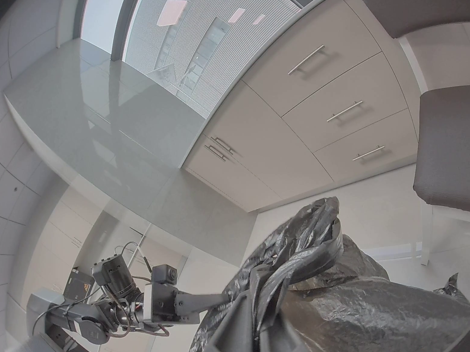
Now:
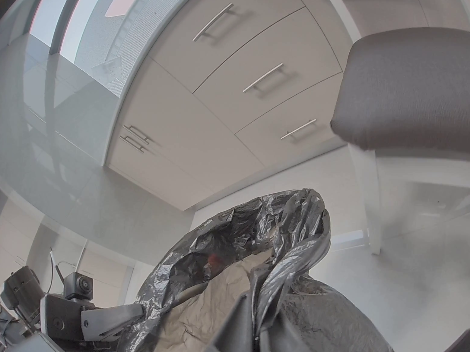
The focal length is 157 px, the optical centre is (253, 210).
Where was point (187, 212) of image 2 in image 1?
[251, 214]
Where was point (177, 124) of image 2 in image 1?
[262, 140]
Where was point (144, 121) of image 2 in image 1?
[230, 135]
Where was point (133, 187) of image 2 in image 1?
[206, 189]
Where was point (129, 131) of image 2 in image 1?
[214, 141]
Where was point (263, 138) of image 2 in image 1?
[336, 158]
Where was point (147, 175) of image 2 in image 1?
[222, 179]
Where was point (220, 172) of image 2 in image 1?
[292, 183]
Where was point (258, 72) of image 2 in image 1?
[341, 105]
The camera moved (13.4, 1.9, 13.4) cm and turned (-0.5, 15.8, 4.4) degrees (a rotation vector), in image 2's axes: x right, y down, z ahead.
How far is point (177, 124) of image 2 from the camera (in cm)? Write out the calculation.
In image 1: (262, 140)
Lens distortion: too large to triangulate
Estimated depth ≈ 55.5 cm
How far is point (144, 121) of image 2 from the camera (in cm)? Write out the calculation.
In image 1: (230, 135)
Lens distortion: too large to triangulate
Estimated depth ≈ 53.4 cm
